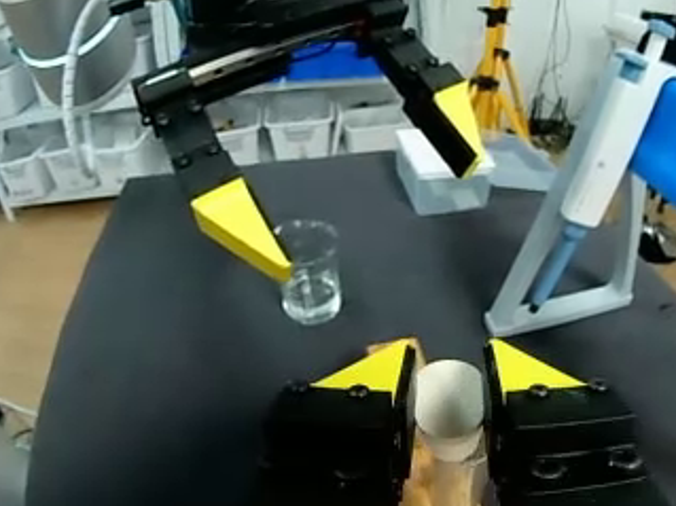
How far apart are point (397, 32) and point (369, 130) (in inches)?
69.93

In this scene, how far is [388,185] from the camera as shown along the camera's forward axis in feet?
2.071

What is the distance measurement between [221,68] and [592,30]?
2775 millimetres

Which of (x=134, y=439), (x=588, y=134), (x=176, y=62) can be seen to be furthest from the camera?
(x=134, y=439)

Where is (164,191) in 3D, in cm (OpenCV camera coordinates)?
(-27.4, -8.4, 65.6)

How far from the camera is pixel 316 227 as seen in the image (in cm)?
42.7

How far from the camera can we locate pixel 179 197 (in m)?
0.639

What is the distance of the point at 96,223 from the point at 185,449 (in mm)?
1932

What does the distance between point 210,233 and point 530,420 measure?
0.120 metres

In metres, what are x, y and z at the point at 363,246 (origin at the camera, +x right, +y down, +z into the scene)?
(0.030, -0.008, 0.529)

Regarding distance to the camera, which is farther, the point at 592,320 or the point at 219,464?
the point at 592,320

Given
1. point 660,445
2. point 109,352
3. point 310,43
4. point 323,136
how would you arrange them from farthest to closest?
point 323,136, point 109,352, point 660,445, point 310,43

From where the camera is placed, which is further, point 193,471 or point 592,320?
point 592,320

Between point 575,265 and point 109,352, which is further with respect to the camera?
point 575,265

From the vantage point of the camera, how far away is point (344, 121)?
2.013m

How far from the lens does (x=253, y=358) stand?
0.411 m

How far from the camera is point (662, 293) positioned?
0.407m

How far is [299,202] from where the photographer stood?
609 mm

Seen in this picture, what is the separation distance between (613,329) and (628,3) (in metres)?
2.711

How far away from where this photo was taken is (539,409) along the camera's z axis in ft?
0.260

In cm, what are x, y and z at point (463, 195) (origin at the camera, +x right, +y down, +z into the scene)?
(16.0, -7.3, 55.6)

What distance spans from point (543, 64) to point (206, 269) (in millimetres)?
2467

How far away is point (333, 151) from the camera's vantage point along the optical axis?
1.993 m
